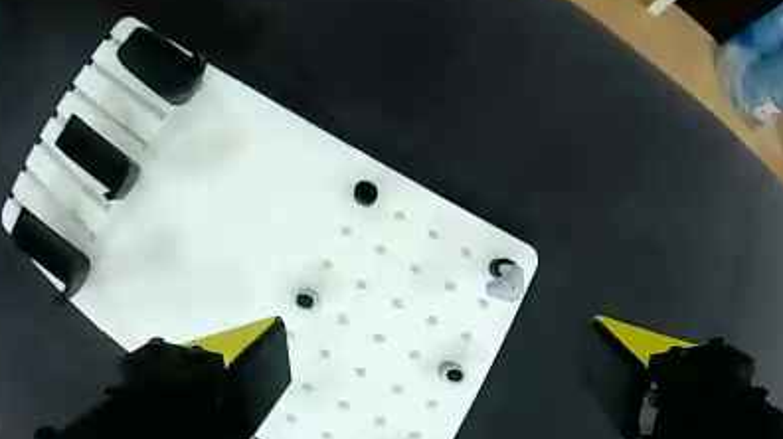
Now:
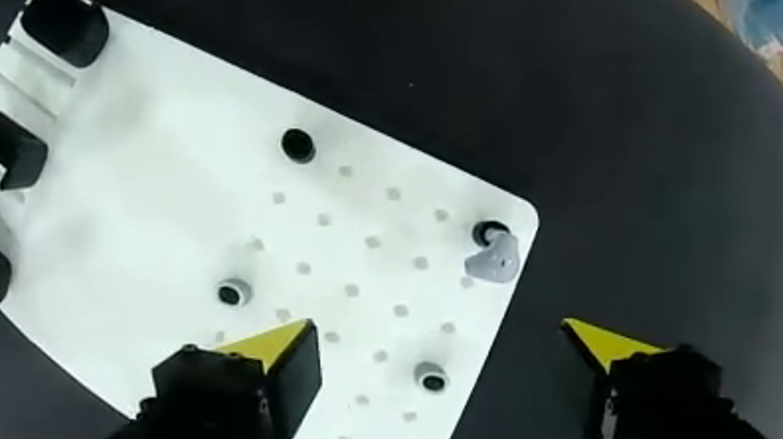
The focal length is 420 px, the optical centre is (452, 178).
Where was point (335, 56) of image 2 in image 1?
[391, 124]
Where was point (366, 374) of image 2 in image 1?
[402, 368]
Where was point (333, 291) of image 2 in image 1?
[382, 303]
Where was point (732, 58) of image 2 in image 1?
[707, 133]
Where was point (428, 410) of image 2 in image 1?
[446, 399]
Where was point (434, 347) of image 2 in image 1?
[455, 349]
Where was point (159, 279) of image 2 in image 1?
[239, 285]
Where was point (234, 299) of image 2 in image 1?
[308, 304]
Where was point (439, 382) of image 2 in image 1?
[459, 376]
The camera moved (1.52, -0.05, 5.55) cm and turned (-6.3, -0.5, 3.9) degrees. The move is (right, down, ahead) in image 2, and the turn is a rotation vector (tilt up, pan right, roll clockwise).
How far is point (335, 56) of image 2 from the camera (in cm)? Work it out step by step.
Same point in image 1: (391, 124)
Lens distortion: too large to triangulate
Depth by eye ≈ 16.7 cm
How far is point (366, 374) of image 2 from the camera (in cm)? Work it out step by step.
Same point in image 1: (402, 368)
Lens distortion: too large to triangulate
Depth by eye ≈ 14.4 cm
